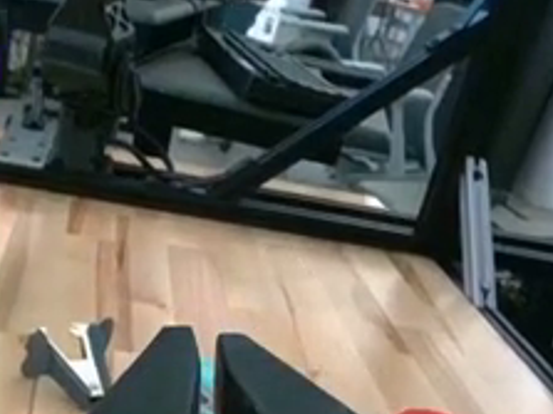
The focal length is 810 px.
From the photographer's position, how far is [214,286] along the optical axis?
0.580m

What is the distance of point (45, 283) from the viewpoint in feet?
1.667

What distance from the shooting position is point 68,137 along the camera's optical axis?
0.731 m

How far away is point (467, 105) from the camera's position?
802 millimetres

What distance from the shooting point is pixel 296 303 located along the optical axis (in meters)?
0.593

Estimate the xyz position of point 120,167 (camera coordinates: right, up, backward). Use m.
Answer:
(-0.154, 0.039, -0.775)

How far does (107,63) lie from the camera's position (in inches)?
27.37

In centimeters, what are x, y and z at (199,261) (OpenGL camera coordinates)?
(-6.0, -4.1, -60.7)

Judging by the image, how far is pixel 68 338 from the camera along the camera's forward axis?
0.460 m

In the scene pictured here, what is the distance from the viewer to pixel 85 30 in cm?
67.7

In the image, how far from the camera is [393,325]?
0.598 meters

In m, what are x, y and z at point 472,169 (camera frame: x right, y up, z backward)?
(0.181, 0.035, -0.809)
